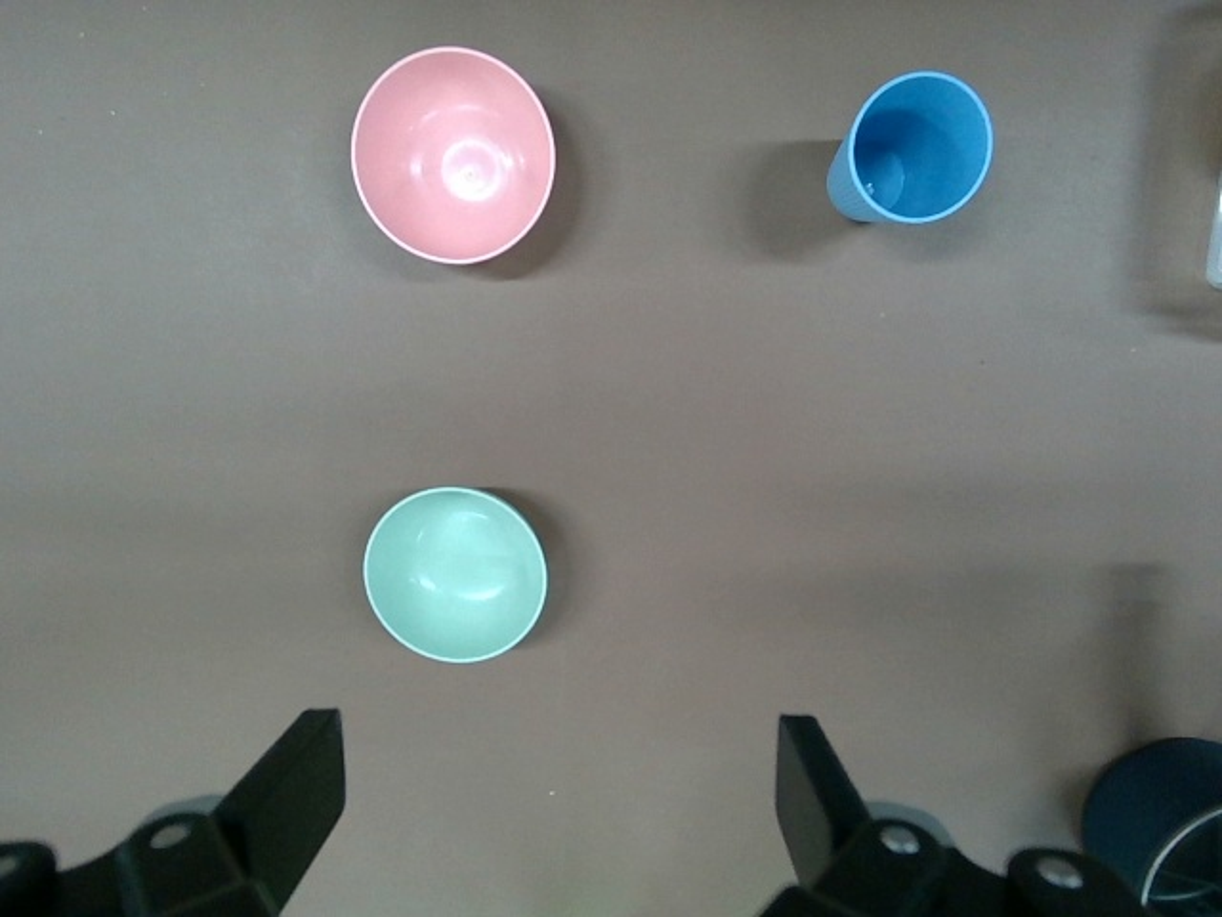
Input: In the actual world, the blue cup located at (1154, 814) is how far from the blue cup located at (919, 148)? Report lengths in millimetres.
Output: I'd say 516 millimeters.
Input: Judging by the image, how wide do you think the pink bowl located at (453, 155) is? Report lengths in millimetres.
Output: Approximately 134 millimeters.
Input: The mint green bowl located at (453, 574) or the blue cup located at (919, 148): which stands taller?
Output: The blue cup is taller.
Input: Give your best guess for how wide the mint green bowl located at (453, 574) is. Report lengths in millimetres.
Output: Roughly 138 millimeters.
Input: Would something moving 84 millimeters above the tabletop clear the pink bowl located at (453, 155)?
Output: Yes
